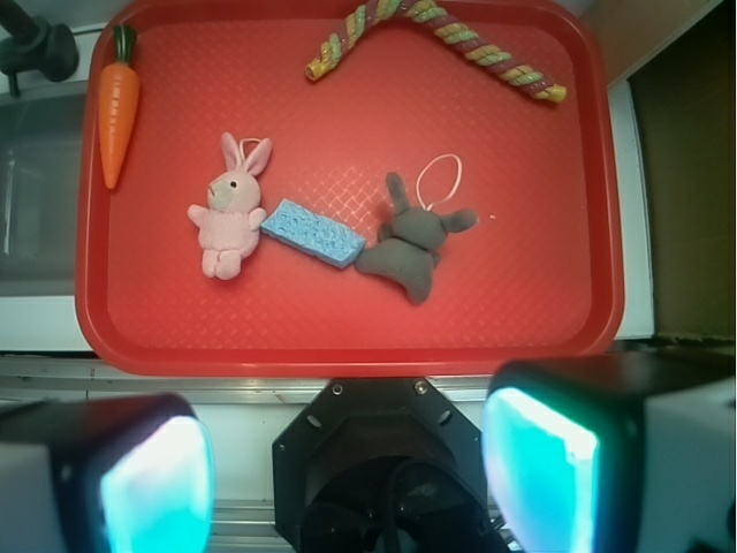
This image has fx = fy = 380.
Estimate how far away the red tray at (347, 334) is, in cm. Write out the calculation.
Real span ≈ 43.5 cm
Opposite edges: (81, 188), (615, 188)
Apparent span = 615 − 81 = 534 px
Distance = focal length × real span ÷ apparent span = 380 × 43.5 ÷ 534 = 31.0 cm
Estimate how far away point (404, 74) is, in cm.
31.9
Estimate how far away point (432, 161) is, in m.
0.315
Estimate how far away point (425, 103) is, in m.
0.318
